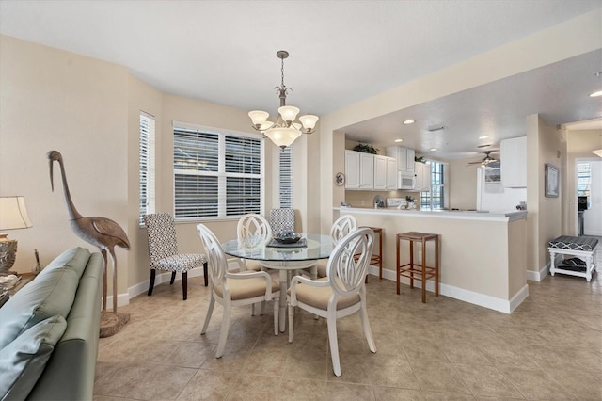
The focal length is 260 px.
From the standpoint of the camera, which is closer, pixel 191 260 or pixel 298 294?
pixel 298 294

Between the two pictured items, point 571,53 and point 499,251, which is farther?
point 499,251

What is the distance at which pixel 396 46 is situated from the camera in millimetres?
2639

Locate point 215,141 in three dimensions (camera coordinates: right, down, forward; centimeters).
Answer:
(-142, -98, 440)

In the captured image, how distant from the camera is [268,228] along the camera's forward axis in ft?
11.8

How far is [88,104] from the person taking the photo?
288cm

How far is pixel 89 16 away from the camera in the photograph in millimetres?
2248

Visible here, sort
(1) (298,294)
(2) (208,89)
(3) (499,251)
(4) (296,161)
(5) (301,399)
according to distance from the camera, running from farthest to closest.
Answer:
(4) (296,161) → (2) (208,89) → (3) (499,251) → (1) (298,294) → (5) (301,399)

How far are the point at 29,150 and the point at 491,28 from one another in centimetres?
450

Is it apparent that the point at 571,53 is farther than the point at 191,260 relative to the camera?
No

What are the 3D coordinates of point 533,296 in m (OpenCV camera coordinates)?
(2.92, 1.21, 3.31)

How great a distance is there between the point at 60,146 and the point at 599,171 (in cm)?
1179

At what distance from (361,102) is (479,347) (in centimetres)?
339

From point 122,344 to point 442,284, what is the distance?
11.6 ft

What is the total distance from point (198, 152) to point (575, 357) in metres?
4.81

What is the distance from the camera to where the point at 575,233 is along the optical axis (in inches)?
231

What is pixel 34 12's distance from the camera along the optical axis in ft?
7.23

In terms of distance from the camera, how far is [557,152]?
188 inches

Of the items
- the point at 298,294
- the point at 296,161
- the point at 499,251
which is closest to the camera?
the point at 298,294

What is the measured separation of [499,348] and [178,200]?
419cm

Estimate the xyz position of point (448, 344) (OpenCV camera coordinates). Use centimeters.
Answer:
(125, 122, 224)

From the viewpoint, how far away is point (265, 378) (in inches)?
72.5

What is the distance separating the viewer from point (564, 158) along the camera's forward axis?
5.22 meters
